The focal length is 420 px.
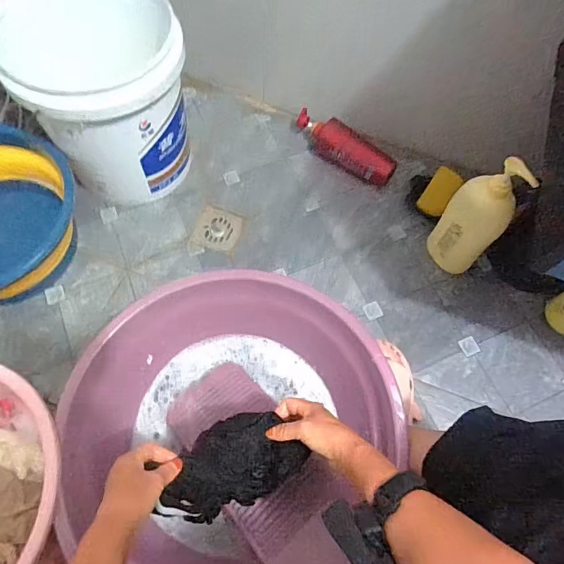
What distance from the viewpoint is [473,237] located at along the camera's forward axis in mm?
779

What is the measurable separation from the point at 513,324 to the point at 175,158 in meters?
0.787

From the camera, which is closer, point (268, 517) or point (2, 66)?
point (268, 517)

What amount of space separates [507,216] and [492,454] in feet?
1.514

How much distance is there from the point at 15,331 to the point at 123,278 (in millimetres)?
215

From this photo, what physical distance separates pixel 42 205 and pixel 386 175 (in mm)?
803

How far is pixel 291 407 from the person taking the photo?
558 mm

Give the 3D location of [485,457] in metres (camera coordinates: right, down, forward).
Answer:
(0.217, 0.188, 0.445)

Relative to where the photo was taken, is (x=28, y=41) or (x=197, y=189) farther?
(x=197, y=189)

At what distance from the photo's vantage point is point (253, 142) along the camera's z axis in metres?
1.052

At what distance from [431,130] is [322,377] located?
62.3cm

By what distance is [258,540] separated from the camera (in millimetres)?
559

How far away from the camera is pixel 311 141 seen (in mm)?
1029

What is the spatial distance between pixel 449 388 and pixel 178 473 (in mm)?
530

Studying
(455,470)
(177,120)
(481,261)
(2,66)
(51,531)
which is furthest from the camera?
(481,261)

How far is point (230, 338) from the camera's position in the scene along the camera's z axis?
2.551 ft

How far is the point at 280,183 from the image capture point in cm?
99.1

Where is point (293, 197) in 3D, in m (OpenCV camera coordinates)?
(0.027, -0.197, 0.966)

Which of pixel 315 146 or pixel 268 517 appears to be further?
pixel 315 146

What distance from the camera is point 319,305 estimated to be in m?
0.684

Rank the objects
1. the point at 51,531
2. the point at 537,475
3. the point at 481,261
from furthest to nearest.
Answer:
the point at 481,261 > the point at 51,531 > the point at 537,475

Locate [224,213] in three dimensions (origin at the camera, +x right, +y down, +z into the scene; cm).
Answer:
(-13.2, -15.8, 95.6)

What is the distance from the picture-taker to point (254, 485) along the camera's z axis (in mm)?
530
